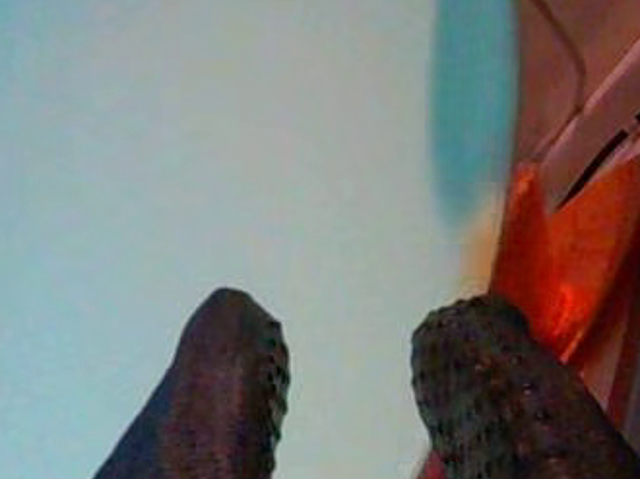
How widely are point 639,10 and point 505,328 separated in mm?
454

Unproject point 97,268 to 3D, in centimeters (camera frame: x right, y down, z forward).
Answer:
(-6.2, 0.8, 21.5)

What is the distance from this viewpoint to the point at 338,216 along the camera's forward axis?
159 millimetres

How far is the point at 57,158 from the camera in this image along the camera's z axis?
0.24 meters

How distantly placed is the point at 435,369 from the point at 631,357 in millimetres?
255

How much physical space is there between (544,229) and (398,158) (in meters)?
0.30

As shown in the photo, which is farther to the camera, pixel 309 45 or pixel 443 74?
pixel 309 45

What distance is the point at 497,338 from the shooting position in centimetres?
8.5

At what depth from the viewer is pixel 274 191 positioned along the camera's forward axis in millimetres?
178

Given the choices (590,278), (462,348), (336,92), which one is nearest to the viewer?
(462,348)

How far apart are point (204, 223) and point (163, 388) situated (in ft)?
0.38

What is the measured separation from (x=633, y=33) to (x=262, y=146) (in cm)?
38.2

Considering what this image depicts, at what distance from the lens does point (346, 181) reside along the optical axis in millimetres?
163

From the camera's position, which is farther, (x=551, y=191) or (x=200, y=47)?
(x=551, y=191)

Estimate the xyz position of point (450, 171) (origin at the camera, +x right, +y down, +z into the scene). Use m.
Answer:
(0.024, -0.012, 0.140)

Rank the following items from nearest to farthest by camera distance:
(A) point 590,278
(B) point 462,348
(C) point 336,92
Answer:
(B) point 462,348, (C) point 336,92, (A) point 590,278

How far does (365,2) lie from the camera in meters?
0.19

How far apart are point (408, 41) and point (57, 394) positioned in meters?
0.13

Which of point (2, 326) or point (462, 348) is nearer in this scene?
point (462, 348)

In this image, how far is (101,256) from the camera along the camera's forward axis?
21.5 centimetres

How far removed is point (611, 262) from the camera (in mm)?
378

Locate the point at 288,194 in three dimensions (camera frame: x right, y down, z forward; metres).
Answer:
(-0.007, -0.010, 0.174)

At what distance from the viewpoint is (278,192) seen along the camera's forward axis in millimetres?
177
